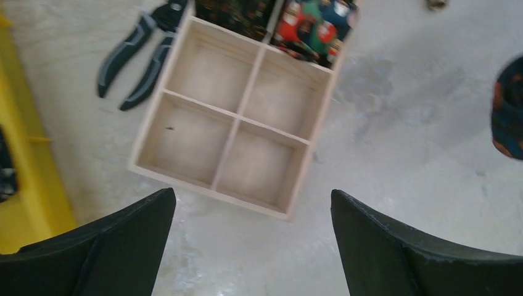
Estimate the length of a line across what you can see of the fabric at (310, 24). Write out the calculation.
Actual size ~ 6.4 cm
Endpoints: (282, 15), (346, 36)
Size in the image = sqrt((346 - 282)**2 + (36 - 15)**2) = 67 px
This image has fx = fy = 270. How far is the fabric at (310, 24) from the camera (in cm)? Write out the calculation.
Distance = focal length * actual size / size in the image = 270 * 6.4 / 67 = 25.8 cm
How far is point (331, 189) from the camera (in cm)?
31.9
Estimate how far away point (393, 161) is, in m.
0.33
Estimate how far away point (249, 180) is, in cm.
30.5
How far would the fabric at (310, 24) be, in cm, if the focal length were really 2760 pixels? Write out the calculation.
Distance = focal length * actual size / size in the image = 2760 * 6.4 / 67 = 263.6 cm
